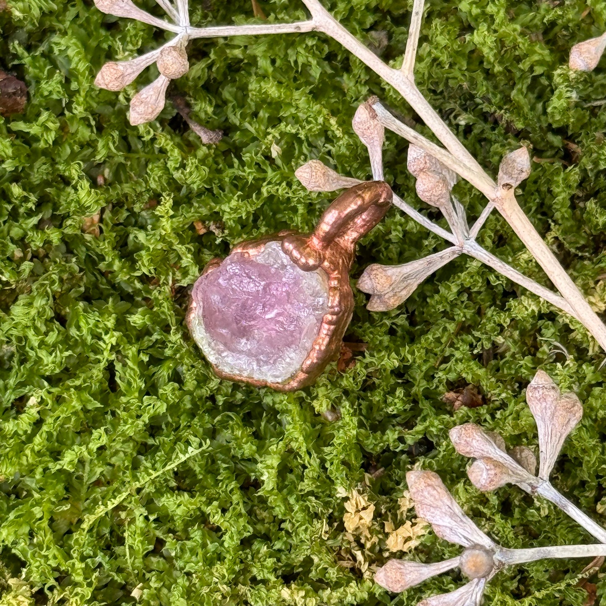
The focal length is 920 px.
1. Measure longest side of the pendant at pixel column 284, row 295. [mm]
22
2. how wide the pendant at pixel column 284, row 295 is in mm?
13
